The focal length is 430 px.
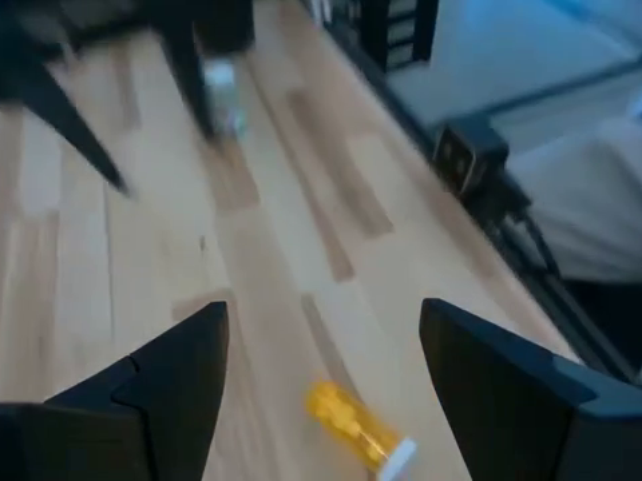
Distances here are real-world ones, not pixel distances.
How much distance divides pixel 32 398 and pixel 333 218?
0.816 feet

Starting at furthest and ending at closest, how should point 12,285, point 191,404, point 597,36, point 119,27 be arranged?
point 597,36, point 119,27, point 12,285, point 191,404

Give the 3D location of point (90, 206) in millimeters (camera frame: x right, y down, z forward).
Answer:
(-210, -31, 376)

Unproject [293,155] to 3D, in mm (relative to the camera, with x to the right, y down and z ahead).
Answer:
(-26, -77, 396)

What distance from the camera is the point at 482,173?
0.312 metres

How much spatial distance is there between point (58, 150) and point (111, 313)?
228 mm

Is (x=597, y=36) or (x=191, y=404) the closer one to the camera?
(x=191, y=404)

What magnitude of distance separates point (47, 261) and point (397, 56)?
61.8 cm

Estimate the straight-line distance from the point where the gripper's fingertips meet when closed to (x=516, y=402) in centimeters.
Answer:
5.0

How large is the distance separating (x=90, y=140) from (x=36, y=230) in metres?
0.248

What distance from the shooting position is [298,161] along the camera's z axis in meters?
0.390

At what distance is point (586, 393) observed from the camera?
6.4 centimetres

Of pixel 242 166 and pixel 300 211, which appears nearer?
pixel 300 211

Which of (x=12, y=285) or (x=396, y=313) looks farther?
(x=12, y=285)

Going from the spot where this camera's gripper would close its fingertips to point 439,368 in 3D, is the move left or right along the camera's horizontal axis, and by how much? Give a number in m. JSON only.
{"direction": "right", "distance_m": 0.025}

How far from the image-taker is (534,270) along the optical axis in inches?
11.95

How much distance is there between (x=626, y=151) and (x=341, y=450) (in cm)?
58.1

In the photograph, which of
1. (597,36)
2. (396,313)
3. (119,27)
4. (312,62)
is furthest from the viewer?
(597,36)

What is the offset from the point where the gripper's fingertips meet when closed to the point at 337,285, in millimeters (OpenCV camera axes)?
(11, 12, 199)

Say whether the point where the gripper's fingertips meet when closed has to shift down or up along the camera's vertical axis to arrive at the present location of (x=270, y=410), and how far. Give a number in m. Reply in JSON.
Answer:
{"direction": "down", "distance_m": 0.083}

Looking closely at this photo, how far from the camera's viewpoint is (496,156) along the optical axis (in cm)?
30.5

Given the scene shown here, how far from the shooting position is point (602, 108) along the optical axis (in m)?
1.706

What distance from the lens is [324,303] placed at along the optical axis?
30.1cm

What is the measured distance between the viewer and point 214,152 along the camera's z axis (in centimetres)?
40.7

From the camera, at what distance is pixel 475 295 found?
0.296m

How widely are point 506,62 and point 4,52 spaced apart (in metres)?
2.123

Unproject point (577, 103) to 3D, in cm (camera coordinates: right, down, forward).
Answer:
(97.3, -52.3, 173.5)
